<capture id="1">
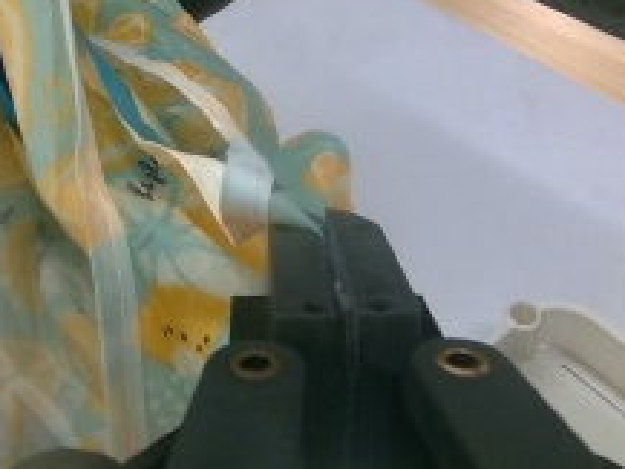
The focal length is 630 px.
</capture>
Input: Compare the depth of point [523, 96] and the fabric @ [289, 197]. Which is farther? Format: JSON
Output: {"answer": "point [523, 96]"}
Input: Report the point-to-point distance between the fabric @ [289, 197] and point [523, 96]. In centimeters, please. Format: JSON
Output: {"answer_cm": 37.1}
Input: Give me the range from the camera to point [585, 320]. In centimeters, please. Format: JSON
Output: {"answer_cm": 30.7}
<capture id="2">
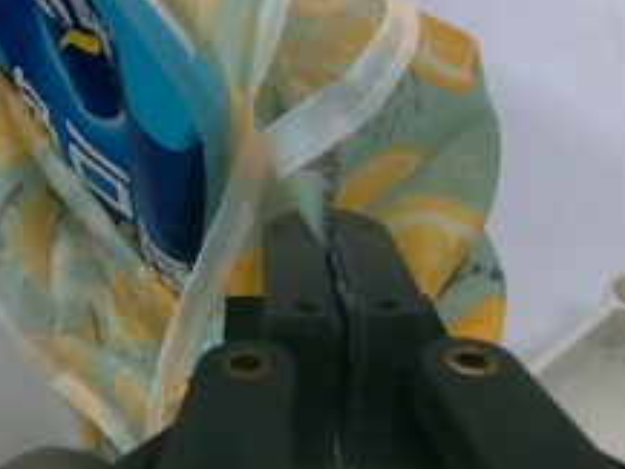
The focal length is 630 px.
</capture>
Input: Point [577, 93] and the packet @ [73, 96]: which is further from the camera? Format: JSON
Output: {"answer": "point [577, 93]"}
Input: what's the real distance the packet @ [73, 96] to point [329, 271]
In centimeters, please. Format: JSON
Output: {"answer_cm": 11.3}
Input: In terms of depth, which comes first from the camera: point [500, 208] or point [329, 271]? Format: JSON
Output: {"answer": "point [329, 271]"}
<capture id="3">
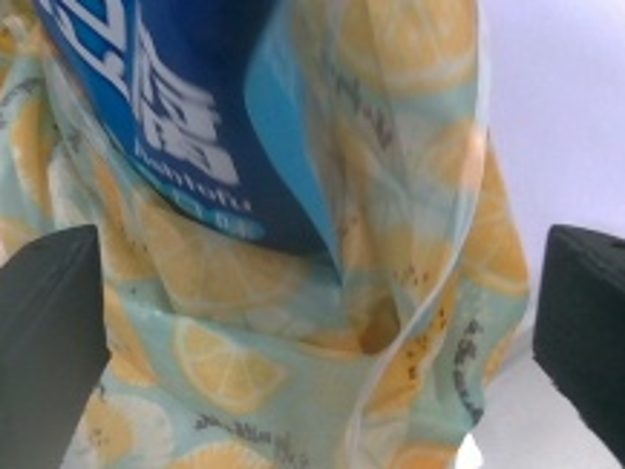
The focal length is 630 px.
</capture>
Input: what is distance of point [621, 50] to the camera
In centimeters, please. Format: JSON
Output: {"answer_cm": 30.0}
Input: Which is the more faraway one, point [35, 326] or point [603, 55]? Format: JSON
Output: {"answer": "point [603, 55]"}
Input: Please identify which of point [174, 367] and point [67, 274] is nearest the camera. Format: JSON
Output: {"answer": "point [67, 274]"}
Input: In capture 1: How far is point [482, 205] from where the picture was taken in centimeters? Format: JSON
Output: {"answer_cm": 39.8}
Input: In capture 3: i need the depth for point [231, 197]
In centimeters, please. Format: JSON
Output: {"answer_cm": 14.3}
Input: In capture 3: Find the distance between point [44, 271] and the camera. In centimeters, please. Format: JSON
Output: {"answer_cm": 8.1}
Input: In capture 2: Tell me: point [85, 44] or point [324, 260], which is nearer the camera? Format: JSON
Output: {"answer": "point [324, 260]"}
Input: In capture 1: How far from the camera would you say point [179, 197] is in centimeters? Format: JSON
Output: {"answer_cm": 12.9}
